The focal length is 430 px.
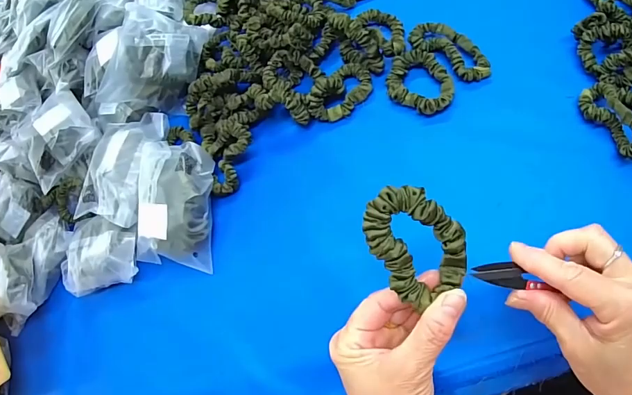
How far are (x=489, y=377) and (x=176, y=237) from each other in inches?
12.28

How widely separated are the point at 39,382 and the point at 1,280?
159mm

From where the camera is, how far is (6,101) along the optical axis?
18.93 inches

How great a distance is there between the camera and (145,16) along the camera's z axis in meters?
0.42

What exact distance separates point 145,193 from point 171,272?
0.285ft

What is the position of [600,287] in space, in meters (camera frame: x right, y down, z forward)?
(0.152, 0.043, 0.188)

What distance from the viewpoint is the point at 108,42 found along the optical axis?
465 millimetres

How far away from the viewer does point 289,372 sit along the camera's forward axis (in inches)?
13.89

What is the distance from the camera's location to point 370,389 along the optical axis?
232 millimetres

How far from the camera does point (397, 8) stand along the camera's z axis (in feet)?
1.44

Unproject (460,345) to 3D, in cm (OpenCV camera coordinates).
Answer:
(11.9, 12.1, 32.2)

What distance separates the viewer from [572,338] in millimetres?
202

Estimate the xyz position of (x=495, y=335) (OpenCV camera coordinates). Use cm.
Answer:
(14.5, 10.8, 30.9)

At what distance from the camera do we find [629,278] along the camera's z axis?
0.19m

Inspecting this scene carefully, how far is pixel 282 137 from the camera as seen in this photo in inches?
17.05
